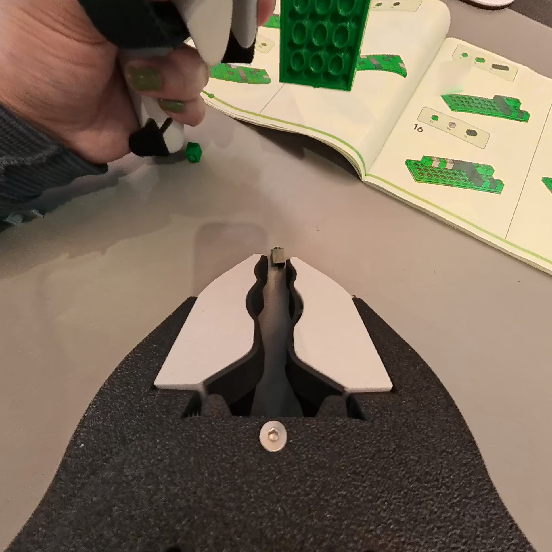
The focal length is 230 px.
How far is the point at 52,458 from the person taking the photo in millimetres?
120

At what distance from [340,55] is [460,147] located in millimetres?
143

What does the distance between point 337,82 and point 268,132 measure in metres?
0.092

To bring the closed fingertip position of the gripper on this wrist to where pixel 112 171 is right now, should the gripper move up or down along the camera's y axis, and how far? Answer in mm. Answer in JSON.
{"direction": "up", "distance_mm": 63}

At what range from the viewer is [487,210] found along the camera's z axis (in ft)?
0.531

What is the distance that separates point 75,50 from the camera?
0.089 metres

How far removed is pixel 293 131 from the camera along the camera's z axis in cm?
16.4

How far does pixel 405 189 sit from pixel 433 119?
7.2 centimetres

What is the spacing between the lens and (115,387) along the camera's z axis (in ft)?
0.204

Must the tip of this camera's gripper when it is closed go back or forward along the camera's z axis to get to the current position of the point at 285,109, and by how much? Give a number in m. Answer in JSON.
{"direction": "forward", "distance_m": 0.031}

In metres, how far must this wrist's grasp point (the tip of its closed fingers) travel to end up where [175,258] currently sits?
0.066

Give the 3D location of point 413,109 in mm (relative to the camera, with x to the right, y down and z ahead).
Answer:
(110, -133, 185)

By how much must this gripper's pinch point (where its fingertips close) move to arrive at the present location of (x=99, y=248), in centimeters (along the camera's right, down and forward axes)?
(-11.6, -0.8, 0.8)

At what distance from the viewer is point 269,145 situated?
0.176 m

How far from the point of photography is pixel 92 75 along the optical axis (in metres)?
0.097

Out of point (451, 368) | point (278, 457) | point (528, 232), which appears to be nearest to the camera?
point (278, 457)

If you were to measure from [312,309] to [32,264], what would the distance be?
0.179m

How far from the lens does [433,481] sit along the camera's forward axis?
0.043 meters

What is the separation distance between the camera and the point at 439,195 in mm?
164

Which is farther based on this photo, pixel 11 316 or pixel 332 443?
pixel 11 316

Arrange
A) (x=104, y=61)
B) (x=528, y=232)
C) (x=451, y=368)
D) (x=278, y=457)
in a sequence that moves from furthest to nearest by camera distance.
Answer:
1. (x=528, y=232)
2. (x=451, y=368)
3. (x=104, y=61)
4. (x=278, y=457)

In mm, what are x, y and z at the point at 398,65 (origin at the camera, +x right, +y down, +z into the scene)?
(93, -159, 175)

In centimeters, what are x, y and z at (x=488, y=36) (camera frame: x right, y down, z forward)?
(19.5, -22.0, 21.3)

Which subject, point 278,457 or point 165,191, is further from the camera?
point 165,191

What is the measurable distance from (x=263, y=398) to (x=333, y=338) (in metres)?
0.076

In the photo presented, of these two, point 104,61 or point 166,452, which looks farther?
point 104,61

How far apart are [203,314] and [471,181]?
20.5 centimetres
